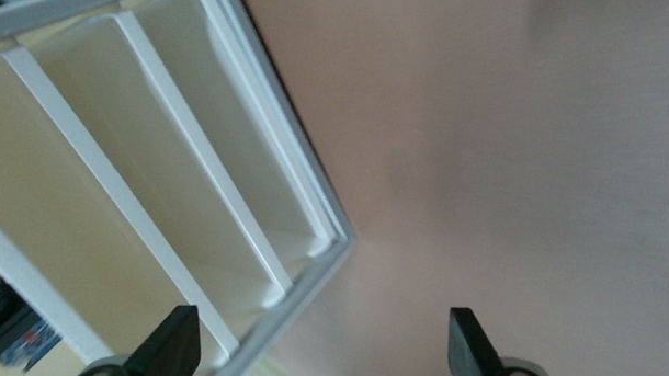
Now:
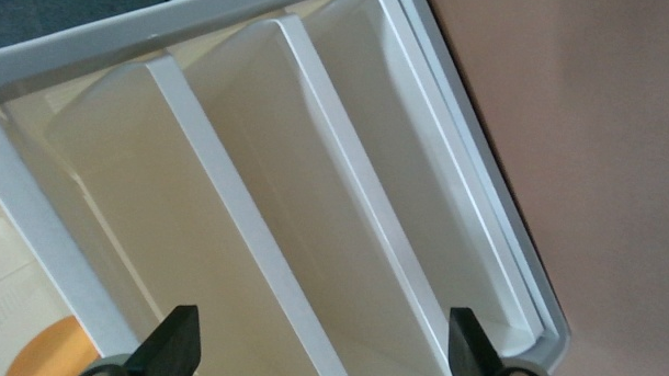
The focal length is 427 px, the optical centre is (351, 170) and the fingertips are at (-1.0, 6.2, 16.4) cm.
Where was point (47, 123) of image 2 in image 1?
out of view
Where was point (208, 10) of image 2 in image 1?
[52, 10]
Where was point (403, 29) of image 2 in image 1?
[220, 19]
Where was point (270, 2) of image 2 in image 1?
[106, 1]
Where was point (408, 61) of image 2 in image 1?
[226, 45]
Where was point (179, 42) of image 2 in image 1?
[26, 32]
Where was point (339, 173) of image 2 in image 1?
[177, 136]
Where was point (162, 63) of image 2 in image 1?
[17, 53]
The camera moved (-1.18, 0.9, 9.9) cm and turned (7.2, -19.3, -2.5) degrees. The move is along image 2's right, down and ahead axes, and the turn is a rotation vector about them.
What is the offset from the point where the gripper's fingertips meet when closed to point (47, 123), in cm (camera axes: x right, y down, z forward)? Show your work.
Same point in image 1: out of view, so can't triangulate
Depth: about 17.5 cm
Right of the camera = (x - centre x) * depth / focal length = (47 - 351) * 17.5 / 427 = -12.5 cm
Down from the camera = (y - centre y) * depth / focal length = (123 - 170) * 17.5 / 427 = -1.9 cm
Offset = (right, down, depth) - fingertips = (-12.5, -1.9, 17.5) - (-1.0, 6.2, 16.4) = (-11.5, -8.1, 1.1) cm
Between the fingers? no
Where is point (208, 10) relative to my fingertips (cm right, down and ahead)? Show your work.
Same point in image 1: (52, 10)
Lens distortion: small
With the camera's turn undone = (52, 10) rotated by (-7.2, 19.3, 2.5) degrees = (242, 80)
Shift in y = 80 - 10 = 70 px
Pixels from centre = 80 - 170 = -90 px
Depth = (focal length * move down - pixels from centre * move ahead) / shift = (427 * 0.9 - (-90) * 9.9) / 70 = (384.3 - (-891)) / 70 = 1275.3 / 70 = 18.2 cm
Right of the camera = (x - centre x) * depth / focal length = (208 - 351) * 18.2 / 427 = -6.1 cm
Down from the camera = (y - centre y) * depth / focal length = (10 - 170) * 18.2 / 427 = -6.8 cm
Offset = (right, down, depth) - fingertips = (-6.1, -6.8, 18.2) - (-1.0, 6.2, 16.4) = (-5.1, -13.0, 1.8) cm
Between the fingers? no
